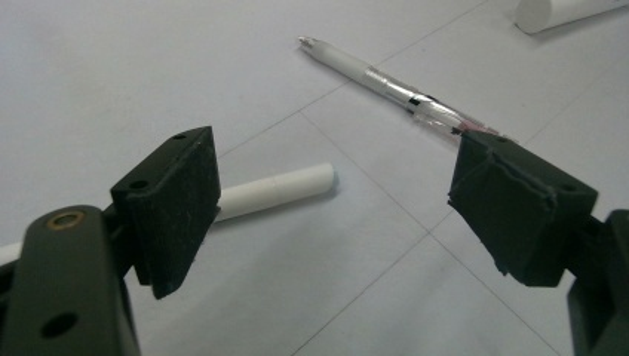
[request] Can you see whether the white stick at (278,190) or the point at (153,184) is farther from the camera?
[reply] The white stick at (278,190).
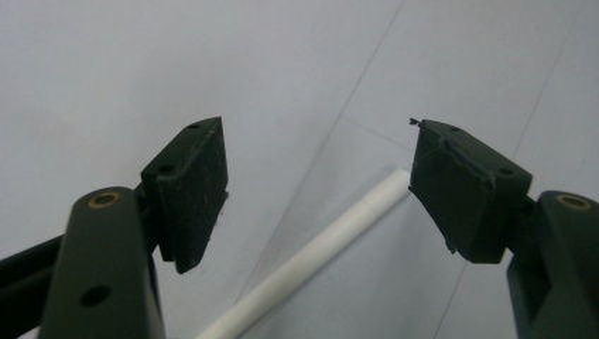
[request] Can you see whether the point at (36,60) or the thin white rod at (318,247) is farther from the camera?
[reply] The point at (36,60).
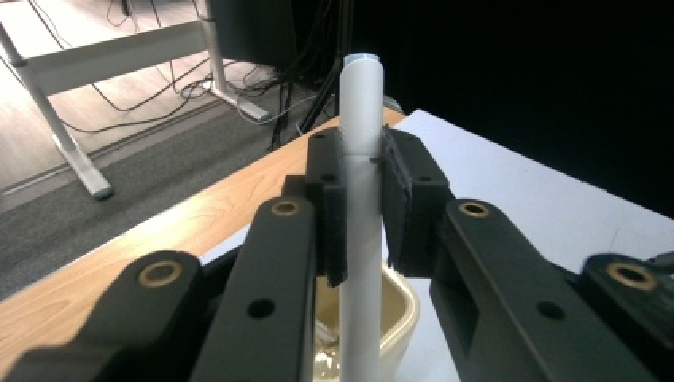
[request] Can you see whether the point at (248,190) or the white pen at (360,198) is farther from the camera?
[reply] The point at (248,190).
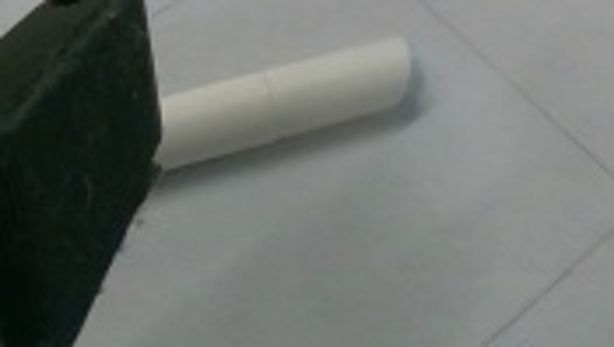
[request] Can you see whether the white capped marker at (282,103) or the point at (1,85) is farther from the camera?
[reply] The white capped marker at (282,103).
